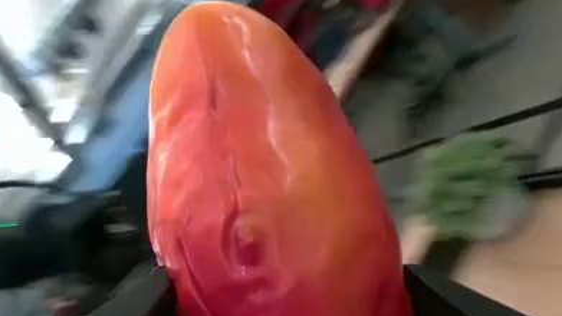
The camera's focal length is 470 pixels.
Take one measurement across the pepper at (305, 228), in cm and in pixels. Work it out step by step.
Real size ≈ 4.8 cm
Endpoints: (160, 264), (388, 208)
Size in the image = √((388 - 160)² + (264 - 208)²) = 235 px
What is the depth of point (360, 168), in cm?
9.5
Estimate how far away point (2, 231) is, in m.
0.389
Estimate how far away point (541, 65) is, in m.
2.364
